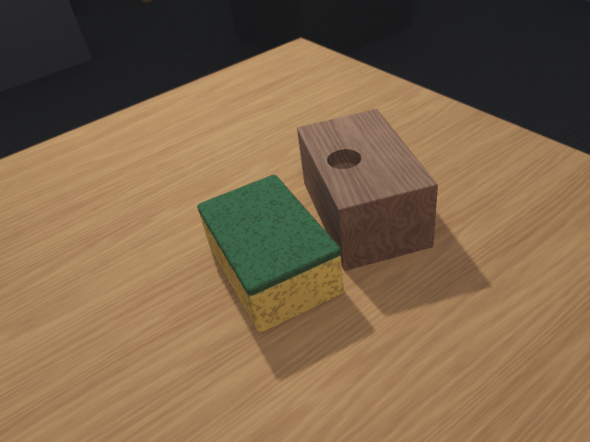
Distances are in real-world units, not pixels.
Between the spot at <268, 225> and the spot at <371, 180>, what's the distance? 6.8 centimetres
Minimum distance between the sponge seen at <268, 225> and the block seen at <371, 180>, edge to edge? 0.9 centimetres
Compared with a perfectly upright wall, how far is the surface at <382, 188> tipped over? 90 degrees
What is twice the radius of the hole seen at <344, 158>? 2.3 centimetres
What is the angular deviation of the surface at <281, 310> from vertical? 0 degrees
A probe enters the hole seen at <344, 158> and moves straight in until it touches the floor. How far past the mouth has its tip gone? 1.1 centimetres
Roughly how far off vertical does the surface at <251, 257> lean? 90 degrees
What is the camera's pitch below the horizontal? 41 degrees
